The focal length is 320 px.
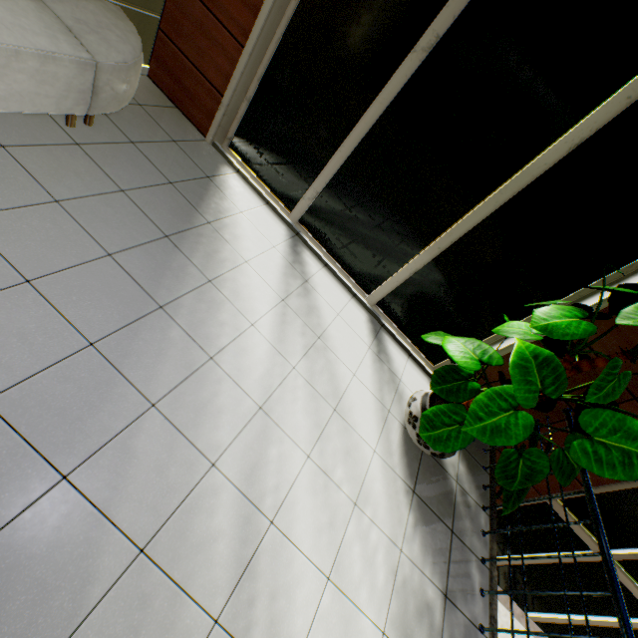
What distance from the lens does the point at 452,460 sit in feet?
10.9

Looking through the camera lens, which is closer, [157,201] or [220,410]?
[220,410]

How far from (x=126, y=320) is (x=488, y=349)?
2.61 m

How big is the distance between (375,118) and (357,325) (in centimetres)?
205

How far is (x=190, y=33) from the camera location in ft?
10.7

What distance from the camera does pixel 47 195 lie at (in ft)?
7.12

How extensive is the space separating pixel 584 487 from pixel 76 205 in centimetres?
452

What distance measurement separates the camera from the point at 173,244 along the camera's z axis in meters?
2.61

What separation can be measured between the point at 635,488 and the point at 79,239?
6008mm

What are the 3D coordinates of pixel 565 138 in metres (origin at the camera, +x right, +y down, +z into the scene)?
(1.95, -1.43, 2.52)

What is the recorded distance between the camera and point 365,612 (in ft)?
6.53

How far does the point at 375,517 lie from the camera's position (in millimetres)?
2396

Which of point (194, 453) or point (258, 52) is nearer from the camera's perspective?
point (194, 453)

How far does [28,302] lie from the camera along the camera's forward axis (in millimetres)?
1772

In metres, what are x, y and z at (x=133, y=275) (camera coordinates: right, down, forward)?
(-1.31, -0.30, 2.24)

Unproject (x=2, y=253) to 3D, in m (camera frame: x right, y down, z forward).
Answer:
(-1.81, -0.37, 1.82)

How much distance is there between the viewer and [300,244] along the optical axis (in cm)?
376

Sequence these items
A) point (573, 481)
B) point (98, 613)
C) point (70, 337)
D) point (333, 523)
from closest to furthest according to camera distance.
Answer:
point (98, 613) → point (70, 337) → point (333, 523) → point (573, 481)

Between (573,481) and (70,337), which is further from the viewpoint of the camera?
(573,481)

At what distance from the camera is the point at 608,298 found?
2514mm

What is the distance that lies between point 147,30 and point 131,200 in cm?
217

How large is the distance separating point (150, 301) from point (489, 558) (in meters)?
3.52

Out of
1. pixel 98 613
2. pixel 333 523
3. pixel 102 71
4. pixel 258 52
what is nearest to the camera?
pixel 98 613
